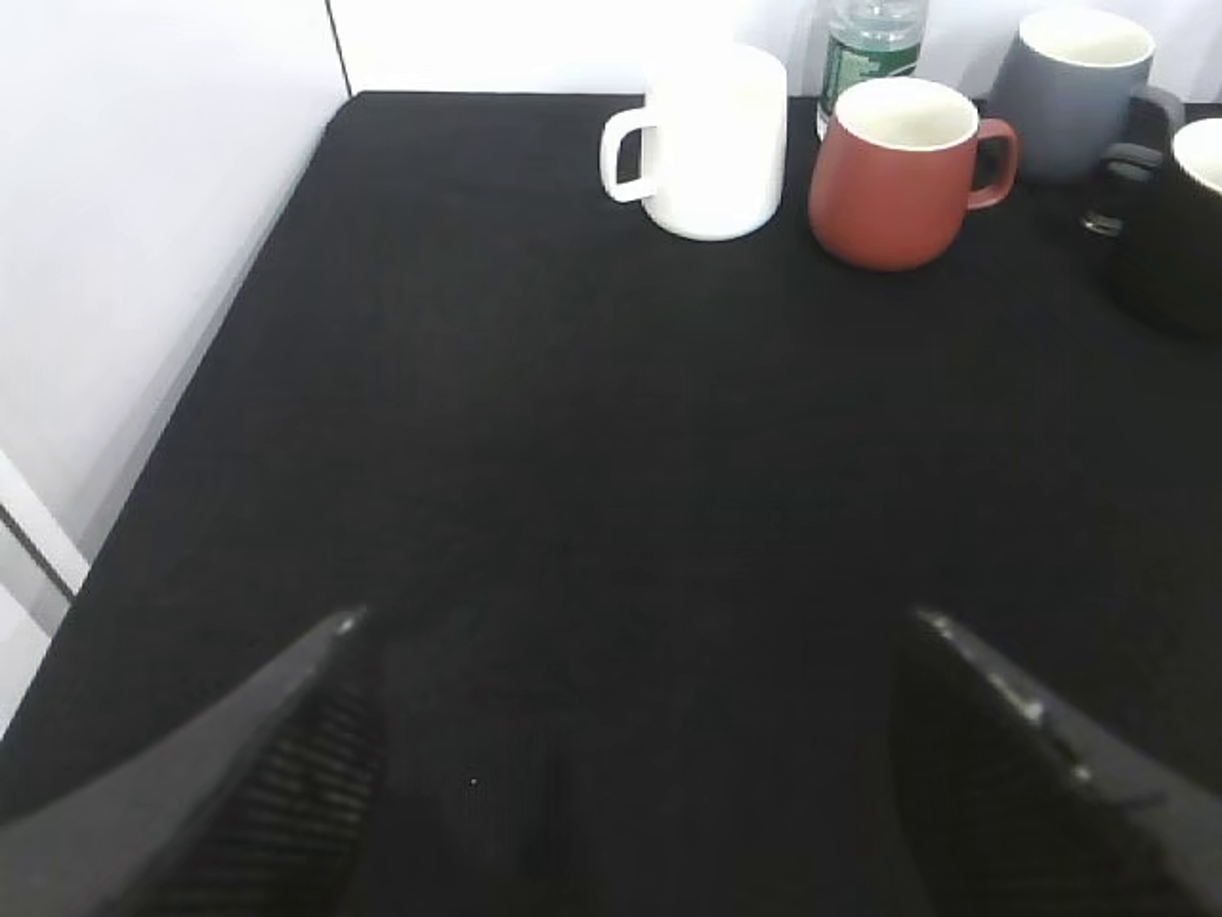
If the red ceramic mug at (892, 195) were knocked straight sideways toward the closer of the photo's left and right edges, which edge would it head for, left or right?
Right.
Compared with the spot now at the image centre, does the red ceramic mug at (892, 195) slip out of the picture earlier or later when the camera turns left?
Earlier.
